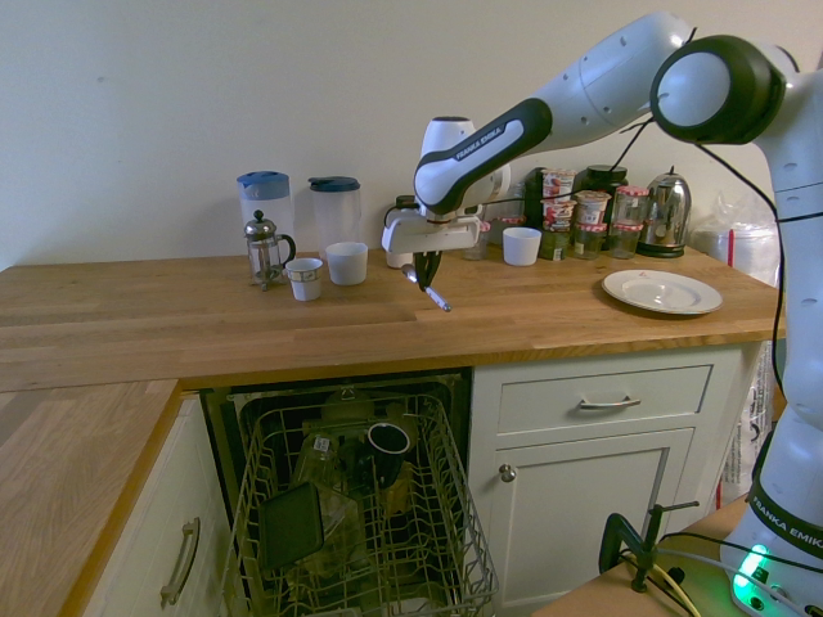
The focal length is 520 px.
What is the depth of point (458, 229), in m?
1.016
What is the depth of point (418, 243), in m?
0.993
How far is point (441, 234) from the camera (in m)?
1.003
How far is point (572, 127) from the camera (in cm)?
68.2
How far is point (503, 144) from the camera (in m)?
0.716
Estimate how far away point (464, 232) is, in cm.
102.3
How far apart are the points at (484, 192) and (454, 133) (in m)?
0.122
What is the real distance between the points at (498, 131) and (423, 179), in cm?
14.3
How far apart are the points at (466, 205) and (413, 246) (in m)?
0.186
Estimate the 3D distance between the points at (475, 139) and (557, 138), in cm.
11.6
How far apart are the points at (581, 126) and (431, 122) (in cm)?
29.5
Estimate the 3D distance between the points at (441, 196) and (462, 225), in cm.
22.3
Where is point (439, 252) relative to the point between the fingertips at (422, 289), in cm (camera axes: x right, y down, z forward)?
3.2, -7.3, -4.9
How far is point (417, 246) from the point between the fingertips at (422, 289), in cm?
12.0
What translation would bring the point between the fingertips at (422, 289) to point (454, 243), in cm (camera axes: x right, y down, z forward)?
6.3, -9.0, -5.4
